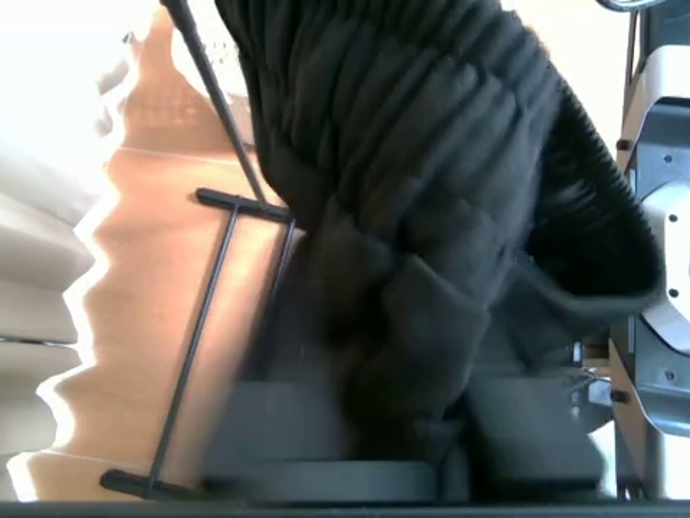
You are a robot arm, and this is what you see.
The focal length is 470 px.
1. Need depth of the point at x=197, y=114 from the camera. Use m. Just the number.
1.49
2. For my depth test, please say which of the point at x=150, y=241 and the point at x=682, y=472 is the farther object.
point at x=150, y=241
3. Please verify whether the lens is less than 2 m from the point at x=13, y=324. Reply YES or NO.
YES
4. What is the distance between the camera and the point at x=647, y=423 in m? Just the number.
0.34
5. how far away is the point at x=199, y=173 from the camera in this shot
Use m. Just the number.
1.44
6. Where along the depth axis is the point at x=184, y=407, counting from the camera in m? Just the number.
1.27
